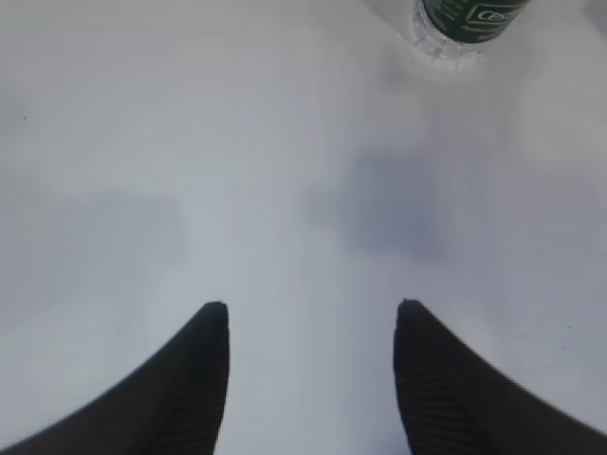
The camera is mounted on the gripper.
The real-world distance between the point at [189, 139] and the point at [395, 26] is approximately 15.8 centimetres.
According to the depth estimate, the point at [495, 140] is 30.8 centimetres from the camera.
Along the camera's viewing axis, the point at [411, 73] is 31.1 centimetres out.
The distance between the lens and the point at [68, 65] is 29.6 centimetres.
